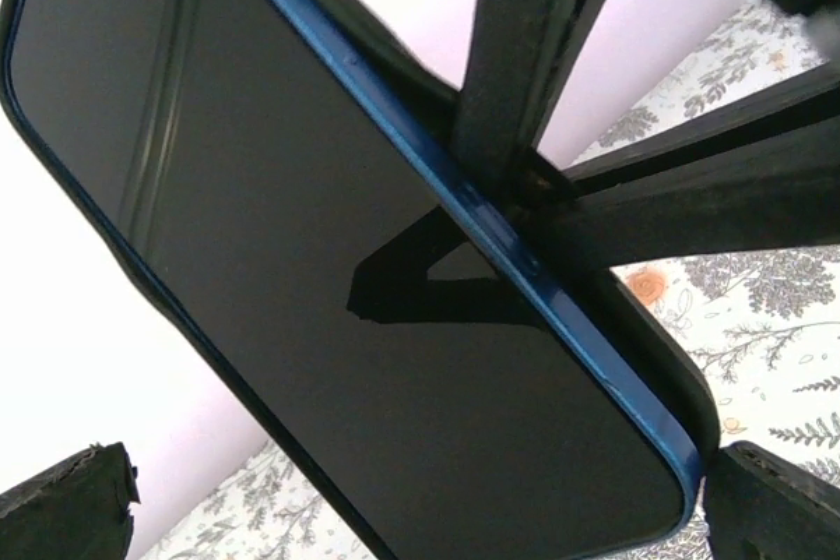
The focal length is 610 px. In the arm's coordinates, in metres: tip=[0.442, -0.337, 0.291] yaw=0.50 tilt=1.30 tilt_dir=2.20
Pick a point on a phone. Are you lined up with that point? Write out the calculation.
Phone: pixel (368, 274)
Where the gripper would land if it went straight down: (490, 553)
Error right in the image ≈ 0.001 m
Error up in the image ≈ 0.028 m
Image right, in the arm's axes = (cos(yaw), sin(yaw)) = (cos(0.50), sin(0.50)) = (0.878, 0.479)
Image up, in the arm's axes = (-sin(yaw), cos(yaw)) = (-0.479, 0.878)
Move = error right * image right + error up * image up = 0.001 * (0.878, 0.479) + 0.028 * (-0.479, 0.878) = (-0.013, 0.025) m
Target = tip + move = (0.442, -0.337) + (-0.013, 0.025) = (0.429, -0.312) m
Length of the move = sqrt((-0.013)^2 + 0.025^2) = 0.028 m
Lined up (within 0.02 m)? 0.028 >= 0.02, so no
